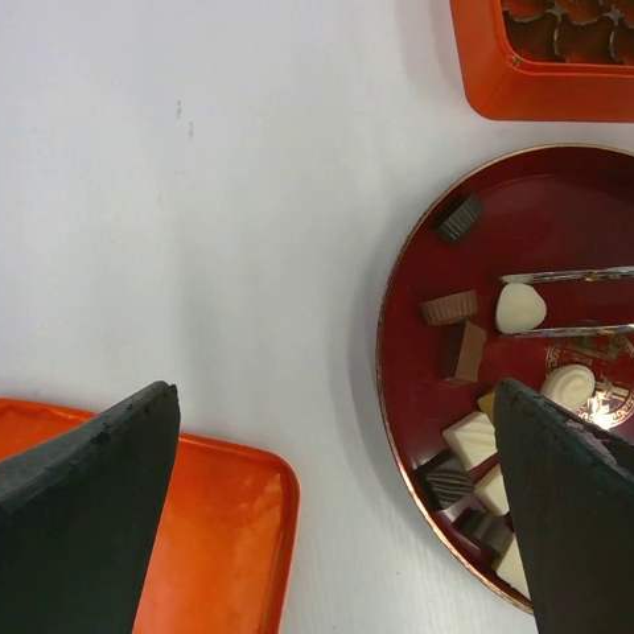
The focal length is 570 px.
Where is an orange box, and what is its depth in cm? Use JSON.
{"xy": [521, 89], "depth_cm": 37.2}
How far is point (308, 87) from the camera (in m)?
0.382
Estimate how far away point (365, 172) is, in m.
0.375
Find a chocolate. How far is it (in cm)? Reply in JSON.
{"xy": [443, 476], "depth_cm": 32.1}
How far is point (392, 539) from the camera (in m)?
0.324
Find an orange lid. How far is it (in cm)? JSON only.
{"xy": [218, 573], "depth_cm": 30.2}
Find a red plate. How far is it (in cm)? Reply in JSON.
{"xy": [583, 204], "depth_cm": 39.7}
